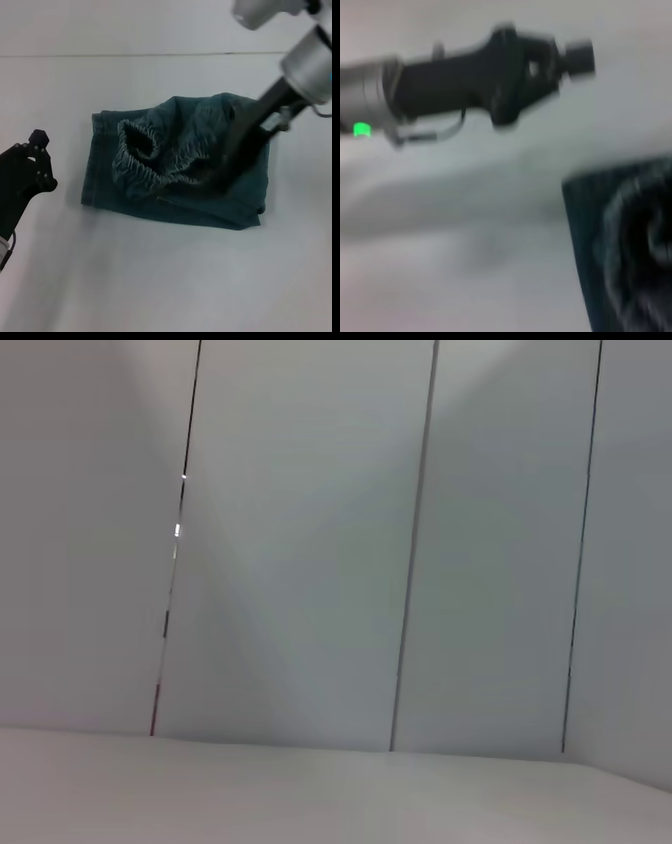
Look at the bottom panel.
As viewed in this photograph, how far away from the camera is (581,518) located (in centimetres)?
129.1

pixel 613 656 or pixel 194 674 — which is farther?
pixel 613 656

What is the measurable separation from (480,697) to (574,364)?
2.261 feet

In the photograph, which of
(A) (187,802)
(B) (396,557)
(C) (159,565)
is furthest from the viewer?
(B) (396,557)

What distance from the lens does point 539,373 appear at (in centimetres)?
125.4

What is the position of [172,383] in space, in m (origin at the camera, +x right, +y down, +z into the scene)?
(-0.241, -0.327, 0.993)

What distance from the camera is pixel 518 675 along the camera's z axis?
122.4cm

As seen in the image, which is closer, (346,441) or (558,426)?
(346,441)

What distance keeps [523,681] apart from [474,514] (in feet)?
1.091

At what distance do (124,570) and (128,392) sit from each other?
269 millimetres

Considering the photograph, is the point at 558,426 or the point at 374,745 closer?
the point at 374,745

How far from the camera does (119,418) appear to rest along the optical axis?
3.164 ft

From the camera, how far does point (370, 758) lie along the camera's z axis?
101.3cm

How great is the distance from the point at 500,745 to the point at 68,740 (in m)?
0.756

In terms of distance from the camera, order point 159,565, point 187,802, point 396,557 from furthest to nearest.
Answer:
point 396,557
point 159,565
point 187,802

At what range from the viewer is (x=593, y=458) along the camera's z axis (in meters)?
1.303

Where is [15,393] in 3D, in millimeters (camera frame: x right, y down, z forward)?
(-444, -286, 913)

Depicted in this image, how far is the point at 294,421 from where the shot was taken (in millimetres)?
1065

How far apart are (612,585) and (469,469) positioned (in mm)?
350

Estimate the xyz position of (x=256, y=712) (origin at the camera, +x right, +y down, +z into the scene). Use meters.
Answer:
(-0.117, 0.189, 1.031)

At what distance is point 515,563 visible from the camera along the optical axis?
1.225m

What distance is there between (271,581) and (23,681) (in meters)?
0.390

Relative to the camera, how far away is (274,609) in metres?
1.046
